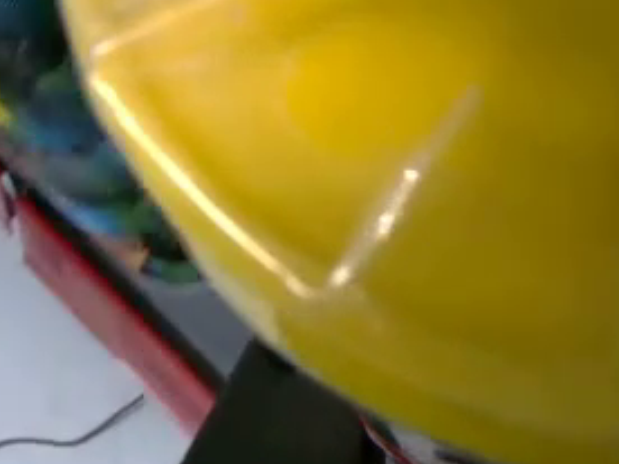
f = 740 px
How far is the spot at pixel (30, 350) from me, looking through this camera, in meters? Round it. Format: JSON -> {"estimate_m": 1.32}
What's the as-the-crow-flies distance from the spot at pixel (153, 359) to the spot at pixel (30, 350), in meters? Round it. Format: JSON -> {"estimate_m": 1.08}
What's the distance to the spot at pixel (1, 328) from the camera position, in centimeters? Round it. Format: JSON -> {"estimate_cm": 134}
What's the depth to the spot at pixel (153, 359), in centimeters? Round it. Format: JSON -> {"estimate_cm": 32}
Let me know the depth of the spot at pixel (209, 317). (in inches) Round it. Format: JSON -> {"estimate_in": 13}
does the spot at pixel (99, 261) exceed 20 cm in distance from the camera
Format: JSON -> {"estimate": true}
